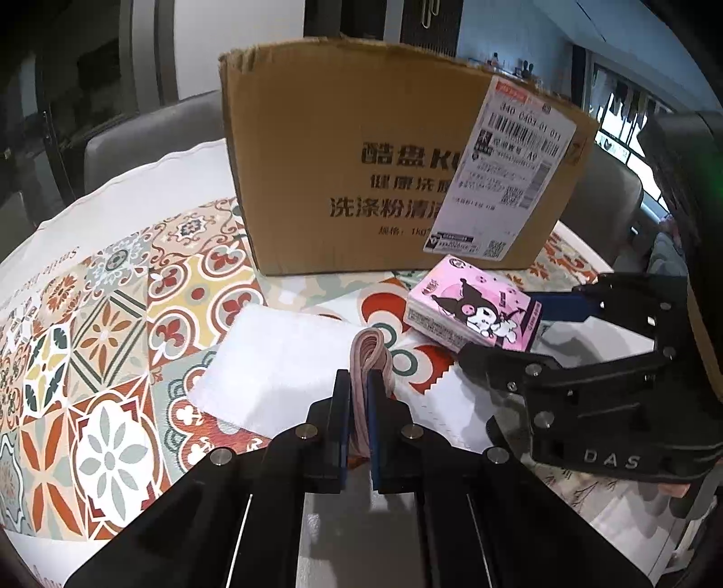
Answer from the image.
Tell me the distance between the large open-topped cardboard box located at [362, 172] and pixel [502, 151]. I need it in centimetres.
roughly 8.3 cm
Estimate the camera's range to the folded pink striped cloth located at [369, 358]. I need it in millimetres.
roughly 130 mm
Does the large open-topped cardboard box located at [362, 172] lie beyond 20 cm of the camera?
no
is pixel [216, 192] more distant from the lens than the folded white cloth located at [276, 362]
yes
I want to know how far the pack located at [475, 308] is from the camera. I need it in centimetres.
roughly 13.6 cm
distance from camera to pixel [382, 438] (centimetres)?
roughly 7.5 cm
